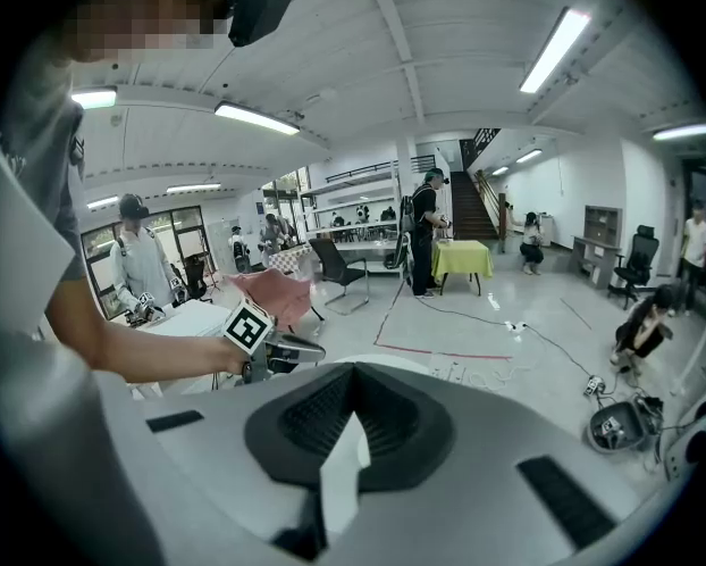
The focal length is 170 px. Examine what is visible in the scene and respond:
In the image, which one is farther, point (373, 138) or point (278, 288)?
point (373, 138)

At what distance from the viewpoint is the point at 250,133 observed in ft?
6.69

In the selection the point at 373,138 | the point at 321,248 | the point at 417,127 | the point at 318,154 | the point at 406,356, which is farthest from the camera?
the point at 318,154

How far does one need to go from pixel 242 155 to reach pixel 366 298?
12.311 ft

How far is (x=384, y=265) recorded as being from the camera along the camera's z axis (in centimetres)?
311.2

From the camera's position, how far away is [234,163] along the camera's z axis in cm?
290.2

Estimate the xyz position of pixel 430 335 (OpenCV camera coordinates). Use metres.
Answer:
(0.730, 0.497, 1.505)

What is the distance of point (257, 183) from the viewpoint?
4330mm

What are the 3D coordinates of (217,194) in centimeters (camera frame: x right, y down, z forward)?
(-421.1, -272.8, 417.8)

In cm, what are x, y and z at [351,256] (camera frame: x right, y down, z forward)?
(-3.5, -53.5, 341.9)

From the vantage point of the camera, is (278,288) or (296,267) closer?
(278,288)

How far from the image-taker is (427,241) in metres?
1.94

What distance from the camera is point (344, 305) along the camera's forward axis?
236.8 cm

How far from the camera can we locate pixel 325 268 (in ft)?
7.29

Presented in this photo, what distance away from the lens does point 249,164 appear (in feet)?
10.54

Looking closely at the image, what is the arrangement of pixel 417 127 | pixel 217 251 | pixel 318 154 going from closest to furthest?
1. pixel 417 127
2. pixel 318 154
3. pixel 217 251

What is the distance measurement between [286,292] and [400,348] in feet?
3.64

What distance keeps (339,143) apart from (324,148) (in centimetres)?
36.1

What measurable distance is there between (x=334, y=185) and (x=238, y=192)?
3989 millimetres

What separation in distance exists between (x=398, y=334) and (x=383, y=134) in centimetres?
344.3

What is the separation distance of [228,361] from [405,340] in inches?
59.32

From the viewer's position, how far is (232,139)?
2012 mm
